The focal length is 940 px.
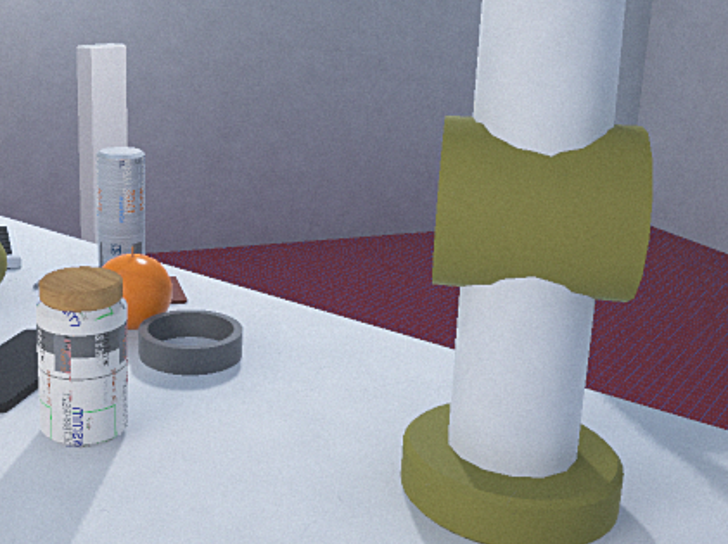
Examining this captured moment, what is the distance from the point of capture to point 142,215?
1010mm

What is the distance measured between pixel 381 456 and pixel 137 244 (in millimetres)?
450

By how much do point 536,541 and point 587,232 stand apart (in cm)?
18.6

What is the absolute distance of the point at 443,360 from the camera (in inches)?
33.48

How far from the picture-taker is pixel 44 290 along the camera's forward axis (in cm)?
62.2

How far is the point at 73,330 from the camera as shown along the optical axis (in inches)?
24.43

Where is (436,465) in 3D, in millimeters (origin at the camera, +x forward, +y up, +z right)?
(604, -119, 43)

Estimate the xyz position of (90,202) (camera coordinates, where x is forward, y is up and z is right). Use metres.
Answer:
(2.336, 0.175, -0.698)

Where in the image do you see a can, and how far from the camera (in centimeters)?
(120,202), 98.5 centimeters

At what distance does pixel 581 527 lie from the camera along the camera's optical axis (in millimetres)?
587

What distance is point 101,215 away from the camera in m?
0.995

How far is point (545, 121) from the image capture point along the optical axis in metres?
0.540

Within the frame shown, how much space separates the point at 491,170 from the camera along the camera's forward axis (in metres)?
0.541
